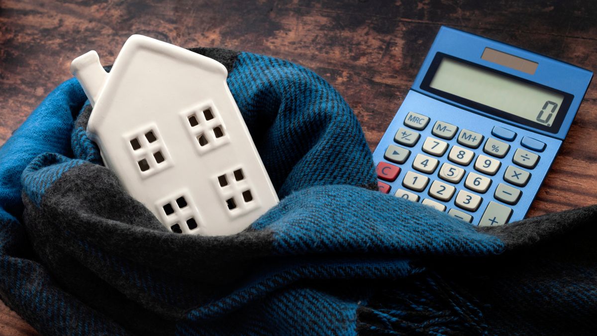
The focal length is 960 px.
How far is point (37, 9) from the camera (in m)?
0.734
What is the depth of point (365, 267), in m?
0.479
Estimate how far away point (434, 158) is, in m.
0.598
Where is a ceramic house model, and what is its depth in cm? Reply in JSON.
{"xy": [175, 137], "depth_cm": 50.0}
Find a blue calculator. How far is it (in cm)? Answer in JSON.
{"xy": [478, 127], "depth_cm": 60.4}
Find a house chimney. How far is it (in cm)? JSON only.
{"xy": [89, 74], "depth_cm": 50.1}
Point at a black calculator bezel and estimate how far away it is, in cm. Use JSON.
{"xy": [494, 110], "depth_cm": 61.1}
